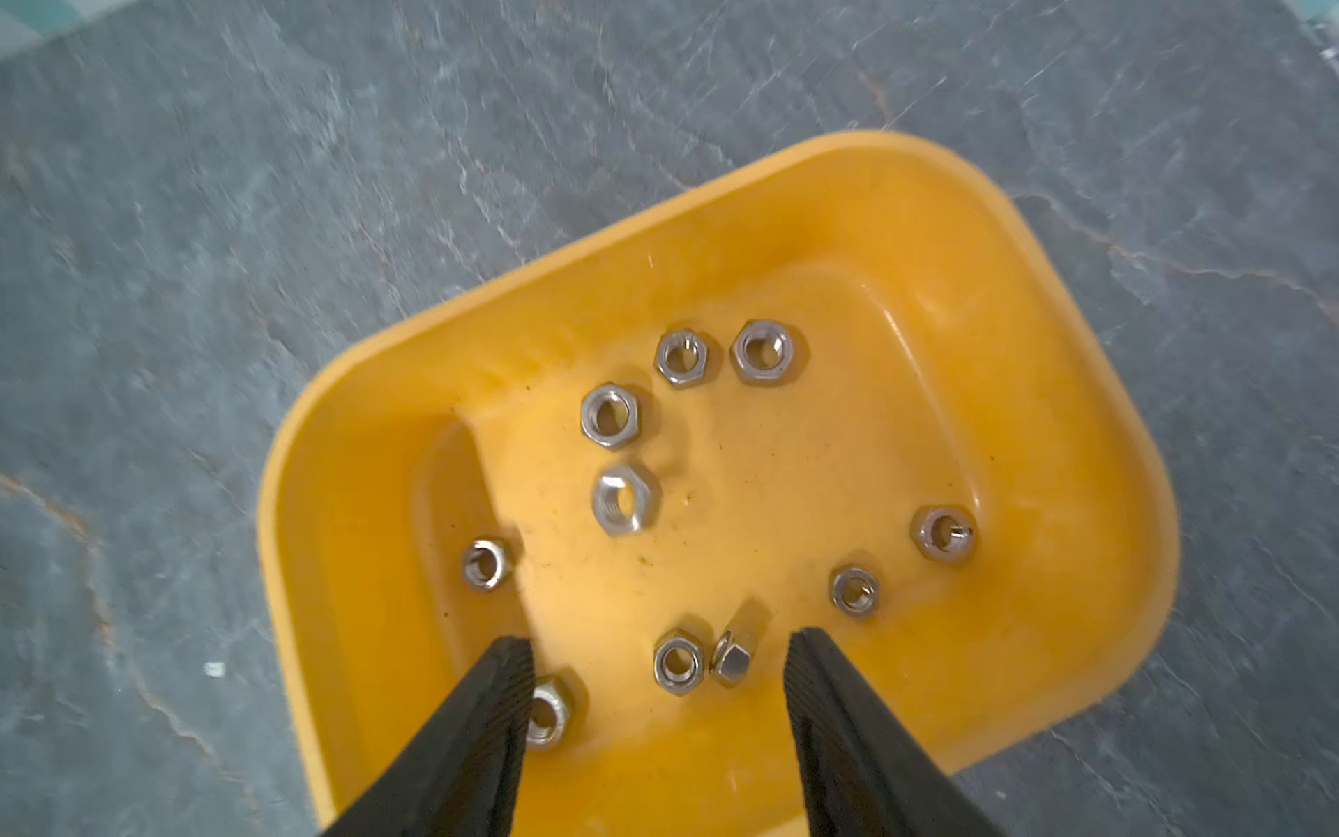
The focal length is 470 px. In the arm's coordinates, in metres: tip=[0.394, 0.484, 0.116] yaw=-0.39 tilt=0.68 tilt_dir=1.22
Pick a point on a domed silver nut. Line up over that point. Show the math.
Domed silver nut: at (611, 423)
Where the gripper would land: (670, 595)
Gap right in the image ≈ -0.025 m
Gap up in the image ≈ 0.066 m
Image right, in the arm's axes = (cos(yaw), sin(yaw)) = (cos(-0.39), sin(-0.39)) = (0.925, -0.380)
Image up, in the arm's axes = (-sin(yaw), cos(yaw)) = (0.380, 0.925)
Move = gap right · image right + gap up · image up = -0.025 · (0.925, -0.380) + 0.066 · (0.380, 0.925) = (0.002, 0.071) m
Target = tip + move = (0.394, 0.484) + (0.002, 0.071) = (0.396, 0.555) m
Distance to move = √(0.002² + 0.071²) = 0.071 m
Lined up before the move (within 0.02 m)? 0.071 ≥ 0.02, so no
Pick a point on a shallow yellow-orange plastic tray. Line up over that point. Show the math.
Shallow yellow-orange plastic tray: at (950, 396)
Where the gripper would land: (670, 595)
Gap right in the image ≈ 0.114 m
Gap up in the image ≈ 0.074 m
Image right, in the arm's axes = (cos(yaw), sin(yaw)) = (cos(-0.39), sin(-0.39)) = (0.925, -0.380)
Image up, in the arm's axes = (-sin(yaw), cos(yaw)) = (0.380, 0.925)
Move = gap right · image right + gap up · image up = 0.114 · (0.925, -0.380) + 0.074 · (0.380, 0.925) = (0.134, 0.025) m
Target = tip + move = (0.394, 0.484) + (0.134, 0.025) = (0.528, 0.509) m
Distance to move = √(0.134² + 0.025²) = 0.136 m
Lined up before the move (within 0.02 m)? 0.136 ≥ 0.02, so no
